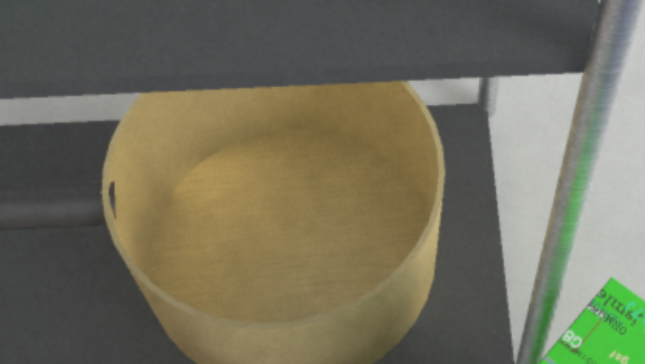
The depth of the spot at pixel <62, 161> is 70.5cm.
The camera is separated from the spot at pixel <203, 138> by 67.9cm.
The vector from the pot @ <230, 222> to the spot at pixel <203, 138> has a length of 5.1cm.
The photo places the pot @ <230, 222> at a depth of 67.4cm.
The depth of the spot at pixel <213, 352> is 59.2cm.
The range from the camera to the spot at pixel <0, 274> is 67.2cm.
